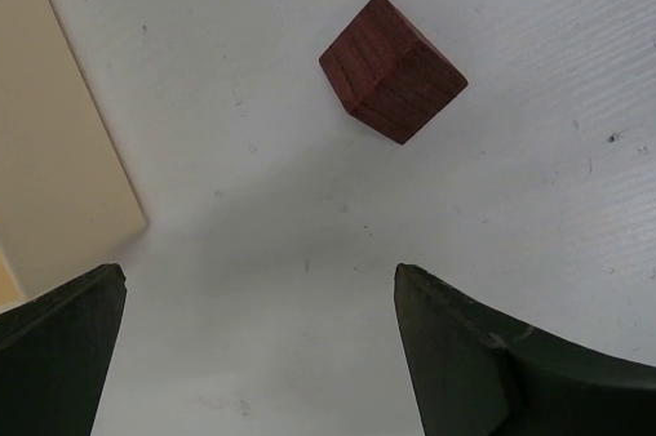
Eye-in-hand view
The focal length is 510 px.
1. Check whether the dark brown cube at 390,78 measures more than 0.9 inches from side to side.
yes
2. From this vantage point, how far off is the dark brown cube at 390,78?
about 5.9 inches
